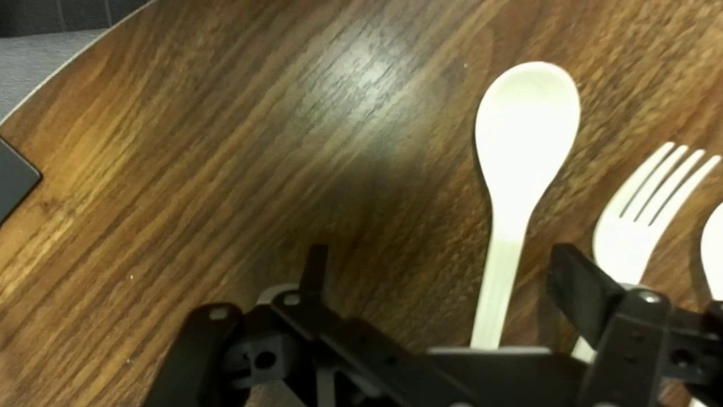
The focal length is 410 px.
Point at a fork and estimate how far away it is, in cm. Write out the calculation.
Location: (621, 243)
Edges: (620, 187), (671, 220)
Span in the image = √((671 - 620)² + (220 - 187)²) = 61 px
Actual span ≈ 2.4 cm
Distance from the camera = focal length · actual span / span in the image = 410 · 2.4 / 61 = 16.1 cm
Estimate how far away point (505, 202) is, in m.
0.165
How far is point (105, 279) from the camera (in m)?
0.172
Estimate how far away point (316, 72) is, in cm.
15.8
